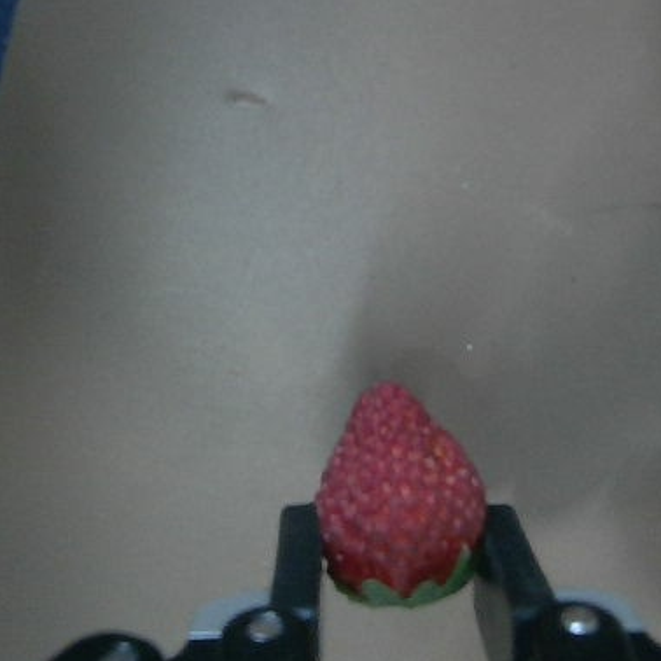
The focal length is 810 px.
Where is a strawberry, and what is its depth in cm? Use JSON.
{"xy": [401, 494], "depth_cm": 13.7}
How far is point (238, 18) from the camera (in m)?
0.144
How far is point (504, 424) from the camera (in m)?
0.161
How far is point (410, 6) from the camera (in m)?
0.140
